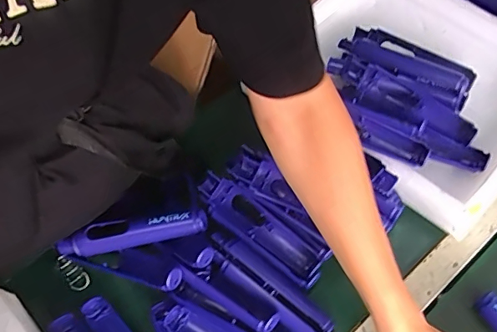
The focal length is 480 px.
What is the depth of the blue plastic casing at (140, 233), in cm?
55.2
